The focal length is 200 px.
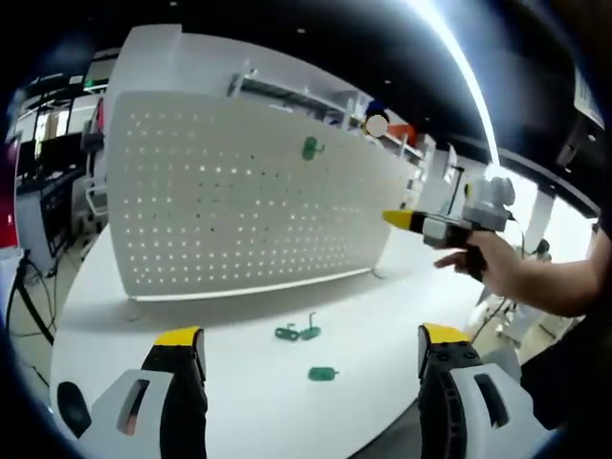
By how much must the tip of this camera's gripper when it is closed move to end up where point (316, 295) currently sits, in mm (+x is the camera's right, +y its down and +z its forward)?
(21, 100, 354)

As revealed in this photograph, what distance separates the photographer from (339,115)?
2.692m

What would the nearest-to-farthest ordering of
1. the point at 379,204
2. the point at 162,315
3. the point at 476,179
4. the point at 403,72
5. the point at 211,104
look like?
the point at 476,179, the point at 211,104, the point at 162,315, the point at 379,204, the point at 403,72

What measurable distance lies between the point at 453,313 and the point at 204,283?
0.709 m

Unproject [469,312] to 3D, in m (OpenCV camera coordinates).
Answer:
(0.571, 0.278, 0.516)

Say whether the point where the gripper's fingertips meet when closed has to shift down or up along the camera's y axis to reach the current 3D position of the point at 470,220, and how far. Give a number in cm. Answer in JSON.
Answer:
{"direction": "up", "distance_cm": 6.8}

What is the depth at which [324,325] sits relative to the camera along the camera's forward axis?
0.391m

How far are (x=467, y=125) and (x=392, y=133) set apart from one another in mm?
1751

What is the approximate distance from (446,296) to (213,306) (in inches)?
28.69

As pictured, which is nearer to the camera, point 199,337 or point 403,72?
point 199,337

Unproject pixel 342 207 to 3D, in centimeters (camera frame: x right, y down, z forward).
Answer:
(7.7, -6.0, 46.3)

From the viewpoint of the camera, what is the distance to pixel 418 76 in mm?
2072

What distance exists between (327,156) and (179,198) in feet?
0.918

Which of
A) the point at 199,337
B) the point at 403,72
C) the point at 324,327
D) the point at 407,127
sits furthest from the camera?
the point at 407,127

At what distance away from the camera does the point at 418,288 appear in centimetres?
61.5

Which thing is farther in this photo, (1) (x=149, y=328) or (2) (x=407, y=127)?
(2) (x=407, y=127)

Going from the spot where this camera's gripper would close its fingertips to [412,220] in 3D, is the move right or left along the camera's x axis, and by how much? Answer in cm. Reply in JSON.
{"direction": "right", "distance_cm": 14.3}

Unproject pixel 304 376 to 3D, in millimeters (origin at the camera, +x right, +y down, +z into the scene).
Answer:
(-8, 228, 269)

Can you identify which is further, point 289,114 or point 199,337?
point 289,114

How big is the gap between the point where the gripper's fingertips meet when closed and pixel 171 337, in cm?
8.4

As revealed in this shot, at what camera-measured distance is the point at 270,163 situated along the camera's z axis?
0.325 metres

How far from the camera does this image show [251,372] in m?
0.252

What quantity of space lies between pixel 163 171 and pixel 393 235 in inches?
44.32

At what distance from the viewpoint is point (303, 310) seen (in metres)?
0.420

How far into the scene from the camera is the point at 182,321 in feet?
0.960

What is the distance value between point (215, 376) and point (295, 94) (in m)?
2.680

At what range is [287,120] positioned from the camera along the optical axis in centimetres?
30.4
